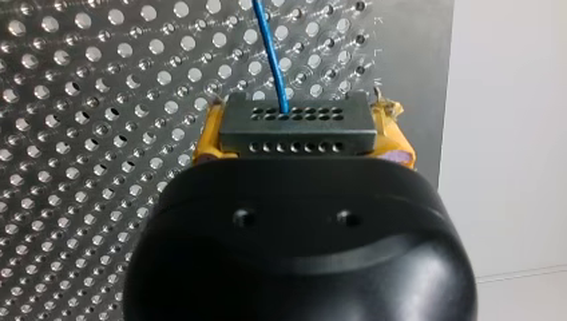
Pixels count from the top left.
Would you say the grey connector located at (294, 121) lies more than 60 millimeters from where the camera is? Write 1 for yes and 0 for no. 1
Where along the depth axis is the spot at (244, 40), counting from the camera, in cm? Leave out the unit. 26.1
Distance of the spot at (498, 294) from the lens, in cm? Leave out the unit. 124.4
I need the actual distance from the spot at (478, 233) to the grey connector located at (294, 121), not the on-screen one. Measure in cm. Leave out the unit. 129.7
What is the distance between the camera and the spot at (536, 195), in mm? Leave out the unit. 1203
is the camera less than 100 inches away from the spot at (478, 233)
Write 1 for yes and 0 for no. 1
